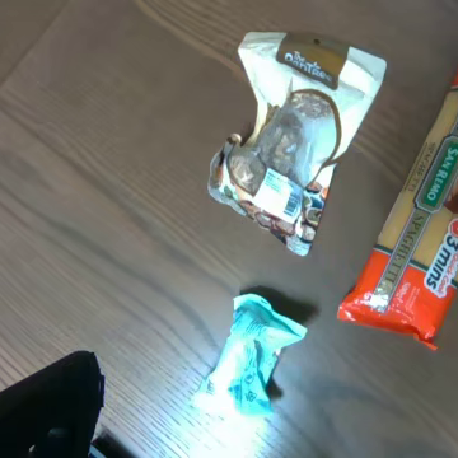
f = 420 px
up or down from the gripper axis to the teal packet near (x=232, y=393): down
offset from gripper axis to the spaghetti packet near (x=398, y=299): right: 10.6 centimeters, down: 15.4 centimeters
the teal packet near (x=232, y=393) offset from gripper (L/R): left: 4.7 centimeters
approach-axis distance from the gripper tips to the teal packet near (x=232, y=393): 20.1 centimeters
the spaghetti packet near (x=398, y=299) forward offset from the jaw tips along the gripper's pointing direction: 24.5 centimeters
